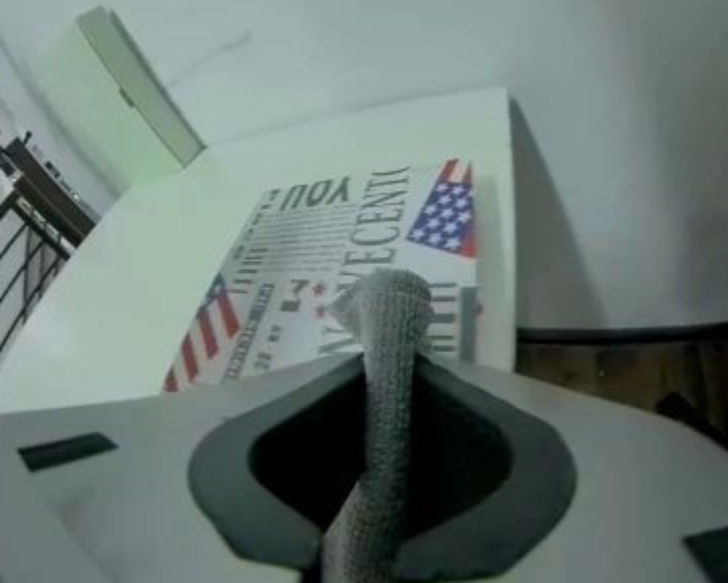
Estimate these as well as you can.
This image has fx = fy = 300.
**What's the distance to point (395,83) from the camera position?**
The camera is 11.6 inches from point (395,83).

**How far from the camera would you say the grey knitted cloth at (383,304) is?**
4.0 inches.

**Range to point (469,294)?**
The camera is 4.9 inches from point (469,294).

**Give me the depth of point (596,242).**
Roughly 16.1 inches from the viewpoint.

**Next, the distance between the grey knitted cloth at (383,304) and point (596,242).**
Just about 18.9 inches.

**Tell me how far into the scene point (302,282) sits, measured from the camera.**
Its depth is about 6.6 inches.

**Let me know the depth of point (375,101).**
Close to 12.7 inches.

